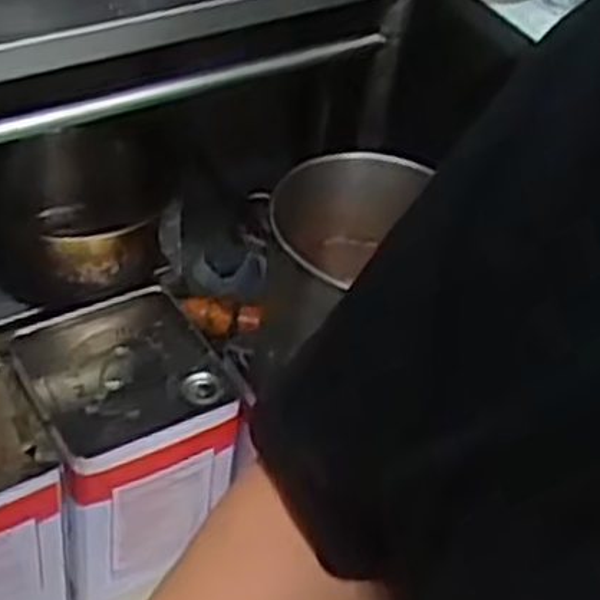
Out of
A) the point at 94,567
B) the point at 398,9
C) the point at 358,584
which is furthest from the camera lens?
the point at 94,567

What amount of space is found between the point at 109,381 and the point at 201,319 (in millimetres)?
250

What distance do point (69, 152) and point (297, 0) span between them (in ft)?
1.799

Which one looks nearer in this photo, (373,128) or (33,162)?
(373,128)

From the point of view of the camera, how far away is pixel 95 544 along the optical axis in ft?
4.443

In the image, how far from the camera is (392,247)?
37.8 centimetres

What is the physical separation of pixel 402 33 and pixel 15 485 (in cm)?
71.0

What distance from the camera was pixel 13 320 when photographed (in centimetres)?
136.7

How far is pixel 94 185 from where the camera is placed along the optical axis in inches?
64.17

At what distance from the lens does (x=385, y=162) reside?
50.16 inches

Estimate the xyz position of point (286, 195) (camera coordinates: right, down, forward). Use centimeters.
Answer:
(-1.6, -12.4, 123.3)

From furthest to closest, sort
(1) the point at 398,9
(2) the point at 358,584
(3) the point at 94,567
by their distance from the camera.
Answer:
(3) the point at 94,567 > (1) the point at 398,9 > (2) the point at 358,584

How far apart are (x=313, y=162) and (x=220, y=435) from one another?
0.363 m

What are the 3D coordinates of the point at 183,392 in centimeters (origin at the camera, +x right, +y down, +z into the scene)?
(-14.8, 11.6, 131.2)

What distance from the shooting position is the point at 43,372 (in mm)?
1377

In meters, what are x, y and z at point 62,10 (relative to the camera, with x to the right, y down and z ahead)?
(-0.229, -0.279, 0.971)

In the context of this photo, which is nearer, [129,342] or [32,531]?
[32,531]

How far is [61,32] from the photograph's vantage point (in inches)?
38.18

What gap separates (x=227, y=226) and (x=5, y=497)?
0.930 m

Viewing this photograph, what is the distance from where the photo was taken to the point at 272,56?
3.892ft

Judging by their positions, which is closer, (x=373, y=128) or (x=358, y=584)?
(x=358, y=584)

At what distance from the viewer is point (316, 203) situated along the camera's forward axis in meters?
1.261

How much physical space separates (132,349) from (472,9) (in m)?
0.617
